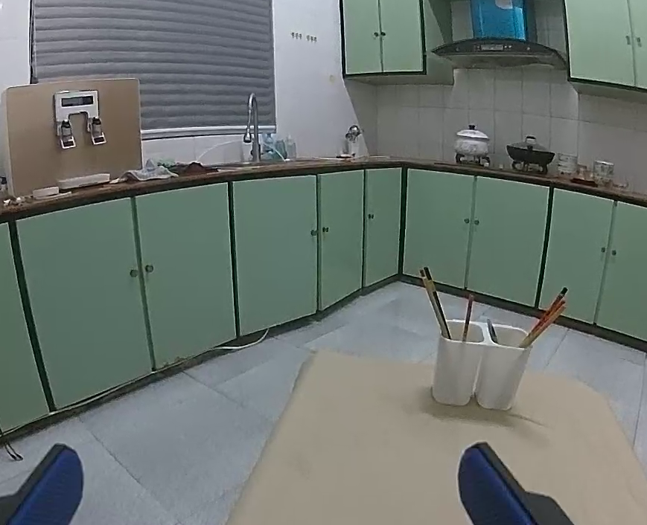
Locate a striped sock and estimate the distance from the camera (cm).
I'd need a view that shows the striped sock, and this one doesn't.
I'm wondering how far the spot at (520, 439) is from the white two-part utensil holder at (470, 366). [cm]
14 cm
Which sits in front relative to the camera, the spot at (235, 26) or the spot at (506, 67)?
the spot at (235, 26)
